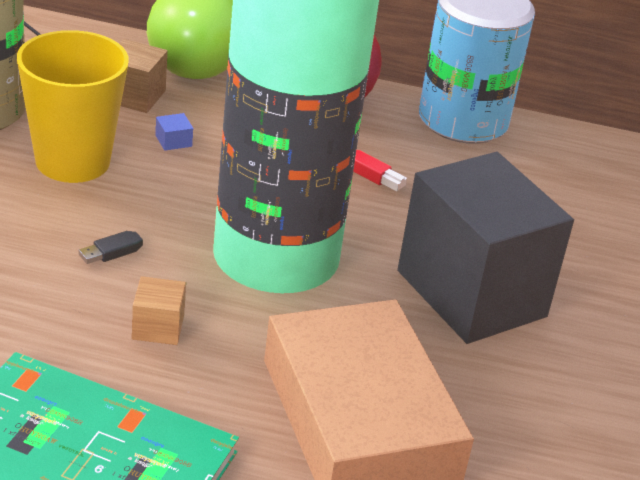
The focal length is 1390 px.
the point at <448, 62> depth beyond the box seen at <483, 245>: 20 centimeters
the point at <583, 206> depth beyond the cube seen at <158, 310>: 19 centimeters
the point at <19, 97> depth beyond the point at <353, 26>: 22 centimeters
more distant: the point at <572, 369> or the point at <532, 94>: the point at <532, 94>
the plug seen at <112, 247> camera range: 93 centimeters
